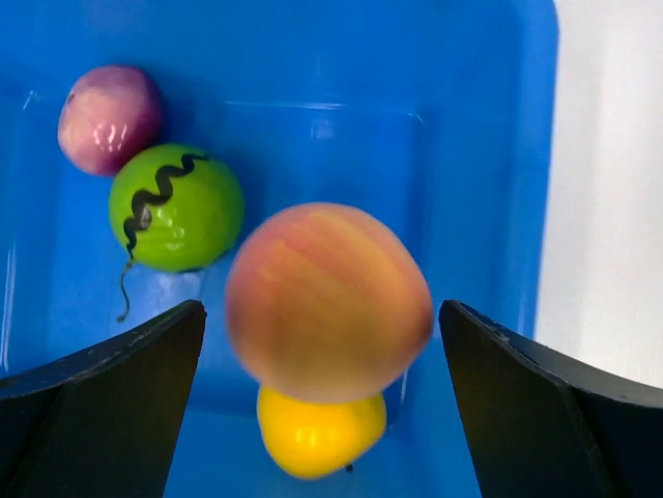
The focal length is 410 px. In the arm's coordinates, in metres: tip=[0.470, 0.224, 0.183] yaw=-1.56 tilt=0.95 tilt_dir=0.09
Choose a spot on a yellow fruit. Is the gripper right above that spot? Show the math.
Yellow fruit: at (312, 440)
Where the gripper would land: (321, 307)
Gap right in the picture ≈ -0.014 m
Gap up in the picture ≈ -0.079 m
Picture right, in the arm's axes = (cos(yaw), sin(yaw)) = (cos(-1.56), sin(-1.56)) = (0.011, -1.000)
Picture up, in the arm's axes = (-sin(yaw), cos(yaw)) = (1.000, 0.011)
Move = gap right × picture right + gap up × picture up = -0.014 × (0.011, -1.000) + (-0.079) × (1.000, 0.011) = (-0.079, 0.013) m
New position = tip + move = (0.470, 0.224) + (-0.079, 0.013) = (0.391, 0.237) m
Length of the move = √((-0.079)² + 0.013²) = 0.080 m
Lined up (within 0.02 m)? 0.080 ≥ 0.02, so no
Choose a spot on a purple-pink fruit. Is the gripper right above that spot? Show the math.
Purple-pink fruit: at (111, 116)
Where the gripper would land: (321, 307)
Gap right in the picture ≈ -0.145 m
Gap up in the picture ≈ 0.112 m
Picture right, in the arm's axes = (cos(yaw), sin(yaw)) = (cos(-1.56), sin(-1.56)) = (0.011, -1.000)
Picture up, in the arm's axes = (-sin(yaw), cos(yaw)) = (1.000, 0.011)
Move = gap right × picture right + gap up × picture up = -0.145 × (0.011, -1.000) + 0.112 × (1.000, 0.011) = (0.110, 0.146) m
New position = tip + move = (0.470, 0.224) + (0.110, 0.146) = (0.580, 0.370) m
Length of the move = √(0.110² + 0.146²) = 0.183 m
Lined up (within 0.02 m)? 0.183 ≥ 0.02, so no
